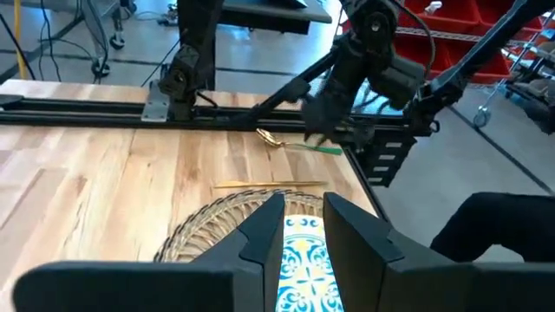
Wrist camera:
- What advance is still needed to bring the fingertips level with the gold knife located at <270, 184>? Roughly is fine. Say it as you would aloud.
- Thirty-nine centimetres.
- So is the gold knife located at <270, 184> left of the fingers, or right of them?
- Left.
